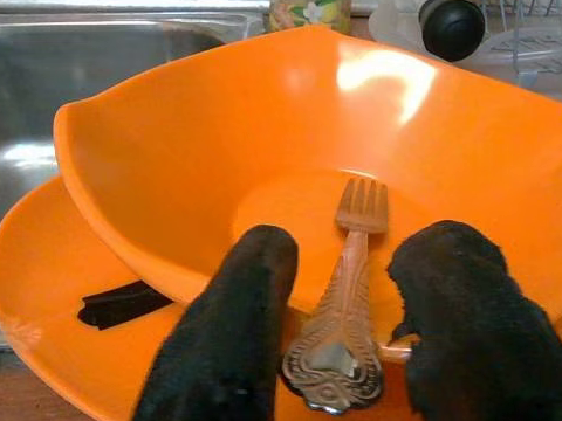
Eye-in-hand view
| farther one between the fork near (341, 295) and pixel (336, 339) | fork near (341, 295) |
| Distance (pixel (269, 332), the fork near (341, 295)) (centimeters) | 5.5 |
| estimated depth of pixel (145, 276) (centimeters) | 12.2 |
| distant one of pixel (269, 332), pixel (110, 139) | pixel (110, 139) |
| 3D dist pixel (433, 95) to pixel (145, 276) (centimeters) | 17.0 |
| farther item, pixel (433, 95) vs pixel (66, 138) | pixel (433, 95) |
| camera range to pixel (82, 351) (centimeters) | 15.9 |
